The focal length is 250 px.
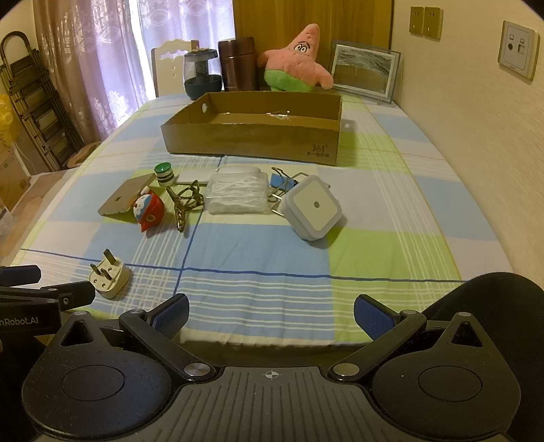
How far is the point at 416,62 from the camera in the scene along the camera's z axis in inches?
18.58

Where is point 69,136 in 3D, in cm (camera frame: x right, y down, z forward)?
(-184.1, -90.7, 164.8)

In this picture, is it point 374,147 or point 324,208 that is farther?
point 374,147

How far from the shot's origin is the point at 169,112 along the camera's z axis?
2.132ft

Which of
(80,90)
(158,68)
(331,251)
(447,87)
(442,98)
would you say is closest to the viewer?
(331,251)

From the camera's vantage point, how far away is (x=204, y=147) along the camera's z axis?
444mm

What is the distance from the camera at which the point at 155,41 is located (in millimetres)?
1180

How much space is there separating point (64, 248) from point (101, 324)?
1.194ft

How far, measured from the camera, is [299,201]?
0.281 metres

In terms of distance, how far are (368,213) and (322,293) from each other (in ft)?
0.471

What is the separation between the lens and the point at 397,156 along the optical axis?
432 millimetres

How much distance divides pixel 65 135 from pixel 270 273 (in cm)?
247.9

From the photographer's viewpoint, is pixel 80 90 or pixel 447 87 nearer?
pixel 447 87

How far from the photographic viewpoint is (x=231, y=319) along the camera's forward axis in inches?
9.49

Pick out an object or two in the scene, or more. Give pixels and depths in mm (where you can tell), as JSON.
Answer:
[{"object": "binder clips", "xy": [285, 183]}, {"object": "clear plastic case", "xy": [238, 192]}, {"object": "cardboard box", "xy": [251, 136], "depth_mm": 405}, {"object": "white square night light", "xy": [312, 207], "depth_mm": 287}, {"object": "table", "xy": [391, 244], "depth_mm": 292}]

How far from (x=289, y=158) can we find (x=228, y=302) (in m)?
0.271

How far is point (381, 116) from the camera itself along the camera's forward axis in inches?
22.34

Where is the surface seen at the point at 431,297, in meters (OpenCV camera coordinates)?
(0.179, 0.069, 0.238)
